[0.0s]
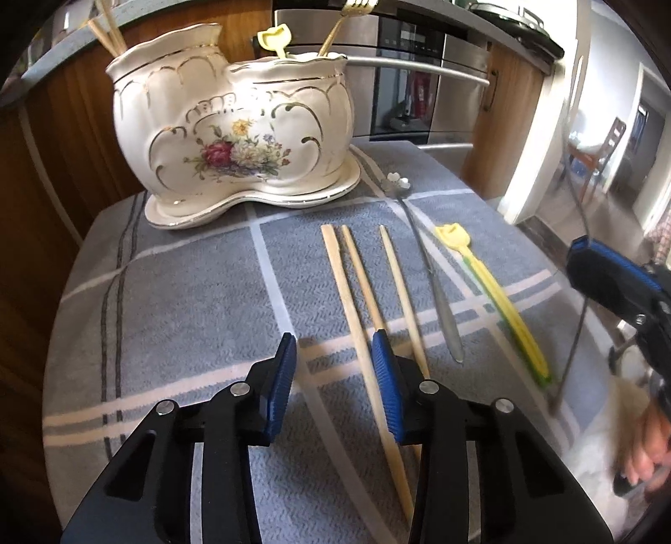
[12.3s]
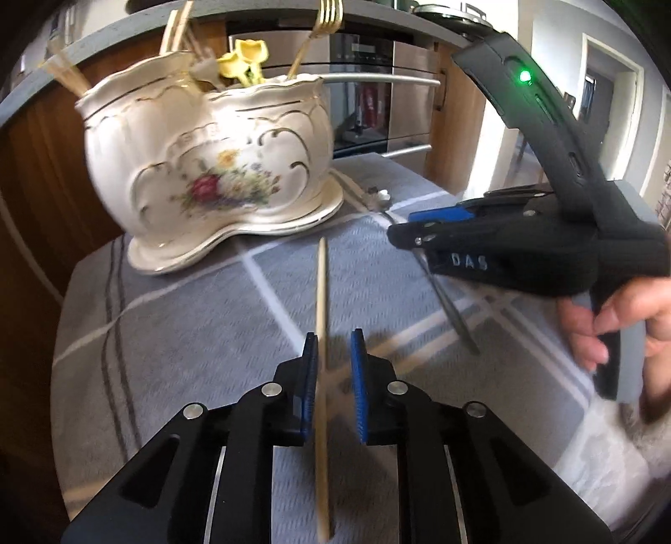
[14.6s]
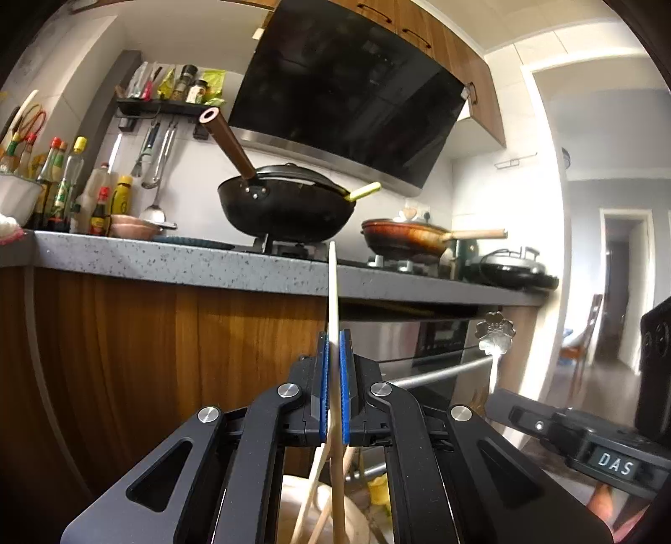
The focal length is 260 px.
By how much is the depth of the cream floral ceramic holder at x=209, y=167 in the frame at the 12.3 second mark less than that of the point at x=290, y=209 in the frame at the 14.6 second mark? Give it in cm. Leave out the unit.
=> 39.1
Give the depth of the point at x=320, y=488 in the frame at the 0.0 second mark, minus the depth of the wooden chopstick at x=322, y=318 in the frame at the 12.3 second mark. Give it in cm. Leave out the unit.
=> -6.6
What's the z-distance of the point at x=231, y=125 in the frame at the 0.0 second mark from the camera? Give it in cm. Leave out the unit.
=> 12.7
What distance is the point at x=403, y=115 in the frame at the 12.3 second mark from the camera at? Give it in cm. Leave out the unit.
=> 59.1
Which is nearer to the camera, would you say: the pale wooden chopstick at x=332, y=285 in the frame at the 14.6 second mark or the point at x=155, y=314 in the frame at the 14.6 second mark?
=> pale wooden chopstick at x=332, y=285 in the frame at the 14.6 second mark
